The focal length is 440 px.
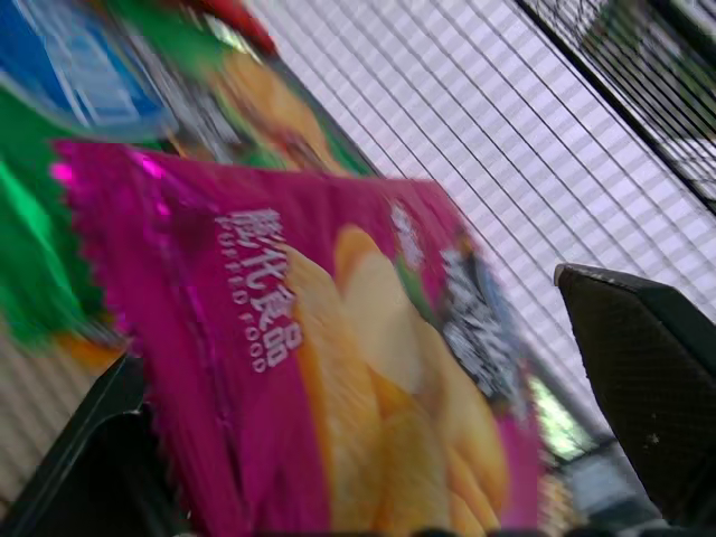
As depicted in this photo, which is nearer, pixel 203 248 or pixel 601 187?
pixel 203 248

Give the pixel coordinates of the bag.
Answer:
(337, 337)

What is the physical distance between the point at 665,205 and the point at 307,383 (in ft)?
2.38

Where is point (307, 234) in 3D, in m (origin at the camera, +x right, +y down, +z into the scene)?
(-0.009, -0.006, 0.084)

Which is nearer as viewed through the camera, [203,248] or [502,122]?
[203,248]

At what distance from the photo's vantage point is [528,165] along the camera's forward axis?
0.68 meters

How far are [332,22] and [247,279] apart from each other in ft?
2.47

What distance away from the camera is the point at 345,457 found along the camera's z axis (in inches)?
2.86

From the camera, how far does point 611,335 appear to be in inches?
3.16

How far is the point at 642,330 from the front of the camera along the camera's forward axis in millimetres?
72

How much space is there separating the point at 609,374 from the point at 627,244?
68.2 centimetres

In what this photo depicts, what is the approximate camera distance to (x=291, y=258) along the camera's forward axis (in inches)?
3.15

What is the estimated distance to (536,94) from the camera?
0.65 metres

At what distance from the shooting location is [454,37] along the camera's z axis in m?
0.67

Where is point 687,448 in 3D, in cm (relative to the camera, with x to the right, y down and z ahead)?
(4.9, 2.7, 6.4)

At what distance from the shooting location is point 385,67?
0.70 metres

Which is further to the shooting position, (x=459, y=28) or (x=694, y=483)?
(x=459, y=28)

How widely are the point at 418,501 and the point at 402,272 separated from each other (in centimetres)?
5.4
